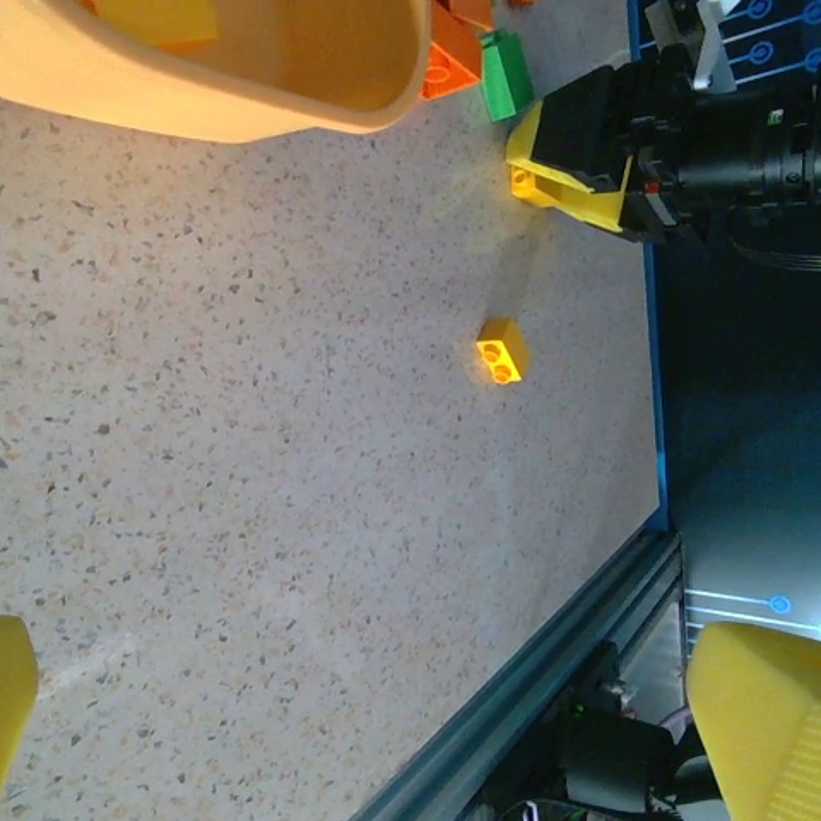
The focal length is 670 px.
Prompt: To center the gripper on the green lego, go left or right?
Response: Right

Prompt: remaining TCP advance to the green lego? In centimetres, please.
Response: 34.4 cm

